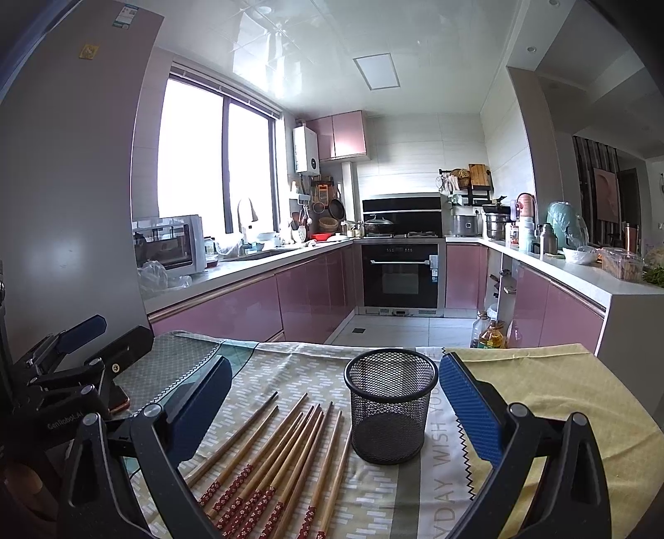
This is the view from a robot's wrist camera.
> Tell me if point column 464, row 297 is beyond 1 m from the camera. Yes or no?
Yes
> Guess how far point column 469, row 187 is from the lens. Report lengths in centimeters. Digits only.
241
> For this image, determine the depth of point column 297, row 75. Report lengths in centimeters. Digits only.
159
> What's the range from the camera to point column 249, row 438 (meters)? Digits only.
0.26
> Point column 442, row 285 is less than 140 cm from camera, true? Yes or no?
No
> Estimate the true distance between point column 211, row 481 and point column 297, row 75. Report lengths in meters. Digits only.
2.45
